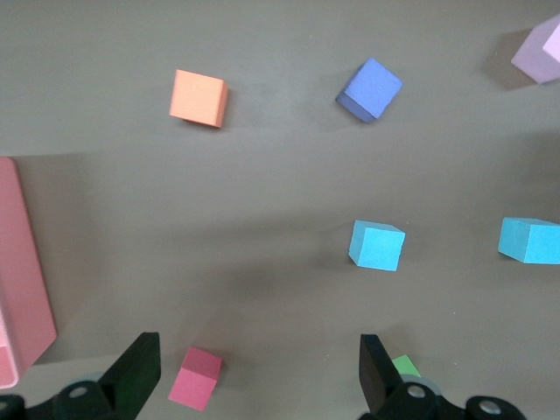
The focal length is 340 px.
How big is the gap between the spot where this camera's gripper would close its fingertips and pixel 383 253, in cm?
36.5

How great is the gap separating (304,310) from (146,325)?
0.857 feet

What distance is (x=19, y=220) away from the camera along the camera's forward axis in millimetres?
490

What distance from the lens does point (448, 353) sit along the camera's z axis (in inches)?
23.40

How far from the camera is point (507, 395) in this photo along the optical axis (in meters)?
0.615

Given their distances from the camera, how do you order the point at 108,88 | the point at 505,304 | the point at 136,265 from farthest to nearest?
the point at 505,304
the point at 136,265
the point at 108,88

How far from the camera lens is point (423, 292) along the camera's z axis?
0.571 m

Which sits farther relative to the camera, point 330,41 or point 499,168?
point 499,168

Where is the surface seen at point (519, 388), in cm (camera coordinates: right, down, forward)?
(43.2, 32.0, 61.4)

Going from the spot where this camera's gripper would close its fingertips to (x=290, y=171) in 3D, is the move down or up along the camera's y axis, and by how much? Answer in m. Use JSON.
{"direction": "up", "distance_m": 0.128}

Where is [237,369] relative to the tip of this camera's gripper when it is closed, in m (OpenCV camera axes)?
(-0.067, 0.205, 0.414)

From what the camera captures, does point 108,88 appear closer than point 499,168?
Yes

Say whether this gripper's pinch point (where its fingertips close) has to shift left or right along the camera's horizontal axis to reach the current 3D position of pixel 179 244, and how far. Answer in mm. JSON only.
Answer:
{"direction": "left", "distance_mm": 152}

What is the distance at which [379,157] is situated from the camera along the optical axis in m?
0.528

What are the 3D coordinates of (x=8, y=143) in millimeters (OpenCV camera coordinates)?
(-404, -104, 495)

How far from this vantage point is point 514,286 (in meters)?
0.579

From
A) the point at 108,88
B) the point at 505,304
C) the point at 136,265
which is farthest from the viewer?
the point at 505,304

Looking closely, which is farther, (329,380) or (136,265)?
(329,380)

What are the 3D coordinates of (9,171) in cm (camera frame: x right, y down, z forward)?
(-39.2, -6.1, 48.2)

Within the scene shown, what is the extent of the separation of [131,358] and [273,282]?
1.426 ft

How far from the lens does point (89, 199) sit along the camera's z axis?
1.692ft

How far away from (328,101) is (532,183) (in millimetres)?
361

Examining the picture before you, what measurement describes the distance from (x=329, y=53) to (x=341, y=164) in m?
0.164

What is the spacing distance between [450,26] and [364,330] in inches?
19.53

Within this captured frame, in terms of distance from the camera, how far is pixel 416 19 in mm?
495

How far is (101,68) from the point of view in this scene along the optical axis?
1.589 feet

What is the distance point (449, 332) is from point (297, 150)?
413 millimetres
